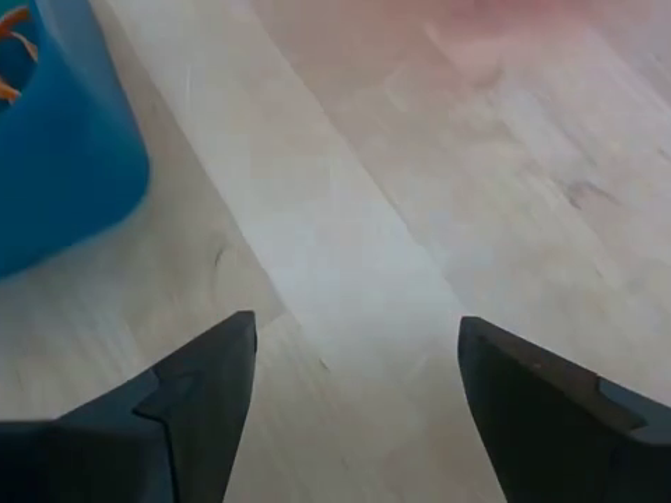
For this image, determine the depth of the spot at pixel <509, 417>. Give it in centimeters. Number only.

8.4

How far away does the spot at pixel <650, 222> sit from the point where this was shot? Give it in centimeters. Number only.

14.0

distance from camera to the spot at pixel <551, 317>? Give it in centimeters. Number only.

13.5

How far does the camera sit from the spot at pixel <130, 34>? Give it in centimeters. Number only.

17.8

